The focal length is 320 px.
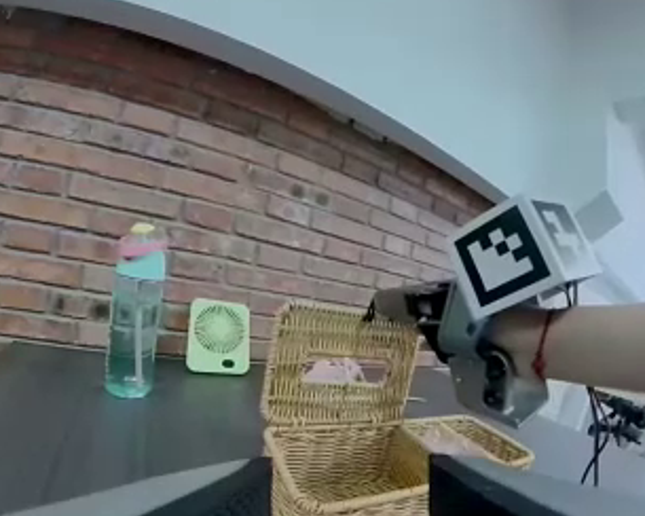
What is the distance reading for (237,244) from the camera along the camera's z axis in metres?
0.754

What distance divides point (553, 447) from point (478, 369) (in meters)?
0.550

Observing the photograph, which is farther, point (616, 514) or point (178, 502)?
point (178, 502)

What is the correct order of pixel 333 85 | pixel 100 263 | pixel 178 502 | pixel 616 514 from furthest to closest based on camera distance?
pixel 333 85 → pixel 100 263 → pixel 178 502 → pixel 616 514

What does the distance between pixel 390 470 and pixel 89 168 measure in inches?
30.60

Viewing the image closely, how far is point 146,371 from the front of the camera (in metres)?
0.484

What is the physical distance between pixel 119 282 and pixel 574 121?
5.945 ft

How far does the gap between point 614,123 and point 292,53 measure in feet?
5.064

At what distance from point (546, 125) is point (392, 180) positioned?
2.856ft

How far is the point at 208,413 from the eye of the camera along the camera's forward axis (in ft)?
1.538

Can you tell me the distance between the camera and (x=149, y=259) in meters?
0.469

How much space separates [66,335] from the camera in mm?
582

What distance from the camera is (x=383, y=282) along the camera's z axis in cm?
96.1

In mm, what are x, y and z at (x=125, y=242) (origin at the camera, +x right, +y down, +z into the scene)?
(-299, -30, 459)

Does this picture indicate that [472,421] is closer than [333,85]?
Yes

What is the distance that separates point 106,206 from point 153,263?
0.886 ft

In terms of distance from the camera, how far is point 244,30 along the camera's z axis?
0.596 metres

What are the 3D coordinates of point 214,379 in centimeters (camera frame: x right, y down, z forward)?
(-22.4, 24.2, 61.0)

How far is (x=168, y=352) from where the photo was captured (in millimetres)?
682

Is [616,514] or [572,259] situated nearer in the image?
[616,514]

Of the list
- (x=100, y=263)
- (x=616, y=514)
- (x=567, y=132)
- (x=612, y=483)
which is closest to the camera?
(x=616, y=514)

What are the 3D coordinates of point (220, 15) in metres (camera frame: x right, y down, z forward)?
(-0.212, -0.490, 0.572)

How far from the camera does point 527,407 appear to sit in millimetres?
206
